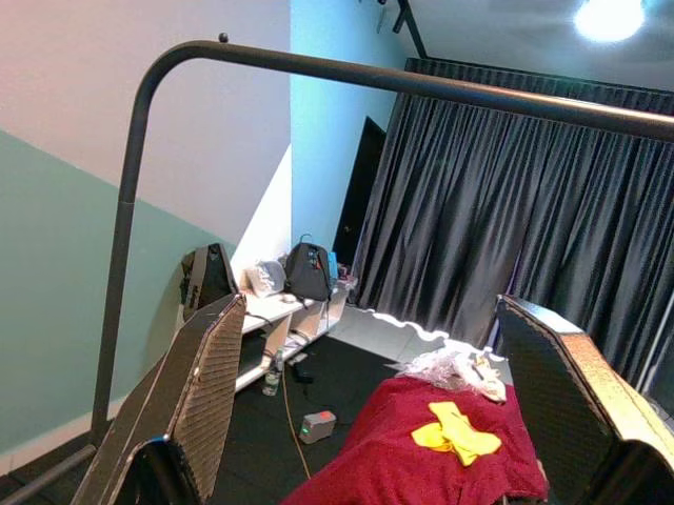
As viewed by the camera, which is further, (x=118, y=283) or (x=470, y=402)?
(x=470, y=402)

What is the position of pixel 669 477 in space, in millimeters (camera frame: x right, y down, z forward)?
(49, 34, 62)

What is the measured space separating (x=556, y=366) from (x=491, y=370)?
1.786 m

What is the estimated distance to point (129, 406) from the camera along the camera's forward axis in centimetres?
7.6

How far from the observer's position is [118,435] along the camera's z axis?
0.072m

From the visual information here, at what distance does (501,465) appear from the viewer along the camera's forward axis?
48.03 inches

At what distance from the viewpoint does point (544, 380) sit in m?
0.087

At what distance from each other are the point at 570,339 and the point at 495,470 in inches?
52.36

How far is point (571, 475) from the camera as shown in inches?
3.00

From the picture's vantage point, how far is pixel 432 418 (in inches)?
53.78

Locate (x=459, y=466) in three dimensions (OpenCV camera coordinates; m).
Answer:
(0.359, 0.642, 1.211)

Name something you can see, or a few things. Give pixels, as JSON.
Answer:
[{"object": "white shelf", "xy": [279, 305]}]

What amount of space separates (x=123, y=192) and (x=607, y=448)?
2.165 feet

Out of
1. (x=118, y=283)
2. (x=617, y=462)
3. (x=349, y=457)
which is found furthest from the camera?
(x=349, y=457)

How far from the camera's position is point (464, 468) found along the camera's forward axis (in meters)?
1.204

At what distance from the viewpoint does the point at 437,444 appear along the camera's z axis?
127.0cm

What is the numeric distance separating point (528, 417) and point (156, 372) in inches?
3.12
